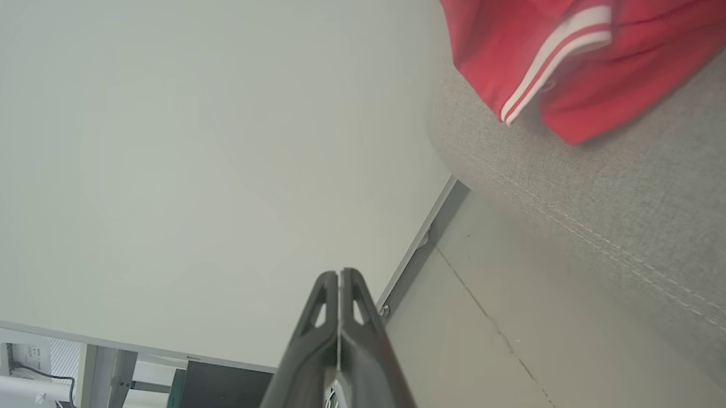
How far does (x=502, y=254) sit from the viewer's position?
720 mm

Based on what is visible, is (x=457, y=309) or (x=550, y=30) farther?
(x=457, y=309)

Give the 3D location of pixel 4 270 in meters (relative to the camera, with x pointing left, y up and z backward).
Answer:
(0.750, -0.134, -0.655)

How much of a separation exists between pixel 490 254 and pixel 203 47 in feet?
2.19

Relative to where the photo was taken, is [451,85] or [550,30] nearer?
[550,30]

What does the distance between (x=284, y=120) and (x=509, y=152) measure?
0.50 m

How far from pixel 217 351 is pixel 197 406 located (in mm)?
835

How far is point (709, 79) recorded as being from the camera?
0.548ft

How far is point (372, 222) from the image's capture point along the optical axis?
83.4 centimetres

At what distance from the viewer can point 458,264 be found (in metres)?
0.82

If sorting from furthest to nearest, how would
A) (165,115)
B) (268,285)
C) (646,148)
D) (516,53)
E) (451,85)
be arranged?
(268,285)
(165,115)
(451,85)
(516,53)
(646,148)

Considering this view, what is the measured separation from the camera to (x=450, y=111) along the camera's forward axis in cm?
38.8

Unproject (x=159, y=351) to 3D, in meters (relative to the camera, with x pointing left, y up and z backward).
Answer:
(0.520, -0.374, -0.823)

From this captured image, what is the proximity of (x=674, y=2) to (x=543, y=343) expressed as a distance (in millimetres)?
543

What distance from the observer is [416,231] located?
877 millimetres

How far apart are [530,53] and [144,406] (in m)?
3.18

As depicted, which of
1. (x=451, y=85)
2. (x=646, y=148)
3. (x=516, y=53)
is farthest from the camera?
(x=451, y=85)

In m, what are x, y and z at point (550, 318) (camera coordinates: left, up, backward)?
(-0.307, -0.188, -0.579)

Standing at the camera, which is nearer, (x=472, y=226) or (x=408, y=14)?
(x=408, y=14)

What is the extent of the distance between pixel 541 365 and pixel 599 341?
101 mm

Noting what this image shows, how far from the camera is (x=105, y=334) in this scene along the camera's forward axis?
0.77 m

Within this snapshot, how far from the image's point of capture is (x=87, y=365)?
0.87 metres

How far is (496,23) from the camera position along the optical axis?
0.23 m
